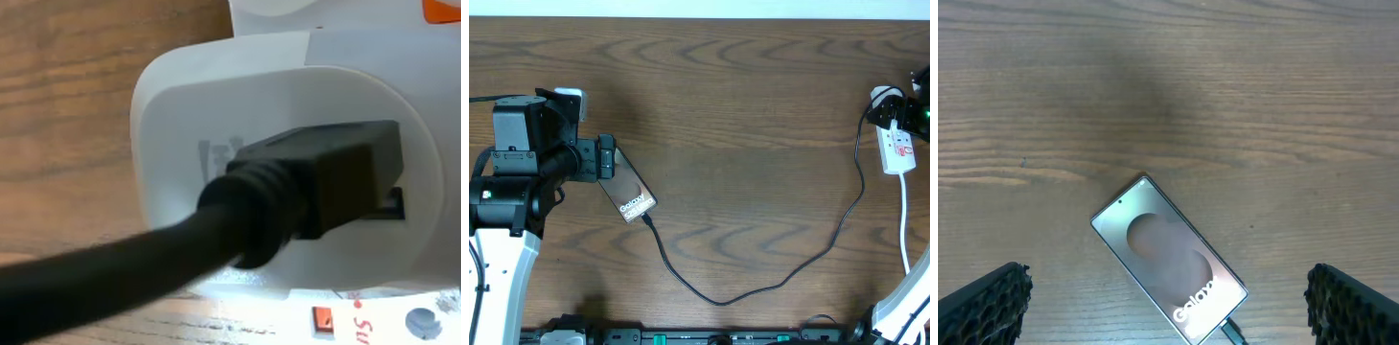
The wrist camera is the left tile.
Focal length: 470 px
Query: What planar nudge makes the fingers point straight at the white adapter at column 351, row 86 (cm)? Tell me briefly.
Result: About 2.0 cm to the right and 4.7 cm up.
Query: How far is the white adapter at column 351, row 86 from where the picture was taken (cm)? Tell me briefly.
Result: I'd say 6.9 cm.
